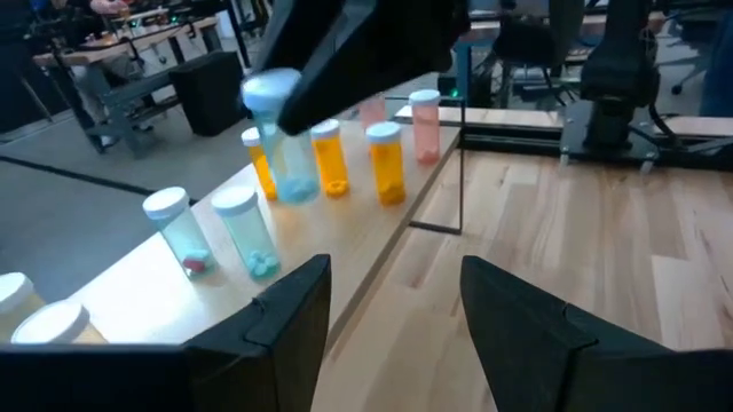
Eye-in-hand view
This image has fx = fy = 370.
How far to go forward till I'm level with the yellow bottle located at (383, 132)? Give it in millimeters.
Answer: 176 millimeters
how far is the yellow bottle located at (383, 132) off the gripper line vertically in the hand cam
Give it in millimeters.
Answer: 16 millimeters up
